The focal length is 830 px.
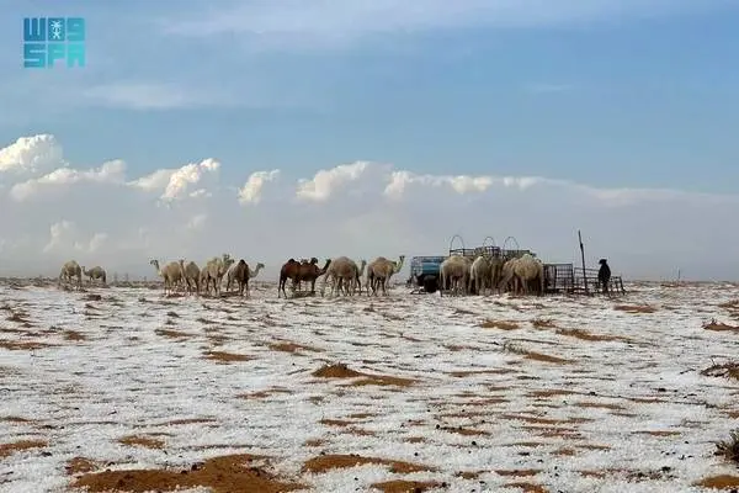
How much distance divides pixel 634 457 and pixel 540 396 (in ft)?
14.1

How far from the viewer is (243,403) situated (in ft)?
38.0

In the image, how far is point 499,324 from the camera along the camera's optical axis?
25656 mm

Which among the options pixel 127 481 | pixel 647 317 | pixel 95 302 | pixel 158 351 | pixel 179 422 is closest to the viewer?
pixel 127 481

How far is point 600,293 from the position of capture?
5028 cm

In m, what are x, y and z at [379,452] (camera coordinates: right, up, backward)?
(0.10, -2.00, -7.99)

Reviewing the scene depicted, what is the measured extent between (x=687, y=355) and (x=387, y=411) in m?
10.1

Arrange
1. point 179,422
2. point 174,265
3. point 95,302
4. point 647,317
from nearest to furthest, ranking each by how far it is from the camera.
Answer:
point 179,422
point 647,317
point 95,302
point 174,265

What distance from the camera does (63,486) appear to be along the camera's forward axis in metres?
6.95

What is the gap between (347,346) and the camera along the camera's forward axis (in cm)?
2006

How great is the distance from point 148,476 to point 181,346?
12576mm

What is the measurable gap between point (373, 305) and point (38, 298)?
15.5 metres

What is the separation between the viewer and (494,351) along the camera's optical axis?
18.6 meters

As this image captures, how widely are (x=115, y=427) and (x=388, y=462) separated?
12.6ft

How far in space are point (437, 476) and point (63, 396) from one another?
7.42 meters

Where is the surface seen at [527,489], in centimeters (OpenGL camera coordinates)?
(126, -194, -657)

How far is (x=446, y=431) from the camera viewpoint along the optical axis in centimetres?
897

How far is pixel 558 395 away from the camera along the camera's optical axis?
12.1 m

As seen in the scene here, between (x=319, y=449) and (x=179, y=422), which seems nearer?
(x=319, y=449)

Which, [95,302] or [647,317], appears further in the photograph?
[95,302]

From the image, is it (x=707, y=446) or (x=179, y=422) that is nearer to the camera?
(x=707, y=446)

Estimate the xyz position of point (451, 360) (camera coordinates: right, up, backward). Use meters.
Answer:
(1.70, -2.37, -17.17)

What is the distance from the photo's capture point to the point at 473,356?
17.8 metres
